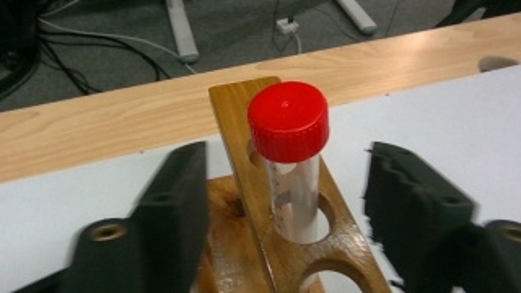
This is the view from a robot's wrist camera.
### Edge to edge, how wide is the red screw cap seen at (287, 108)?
roughly 0.019 m

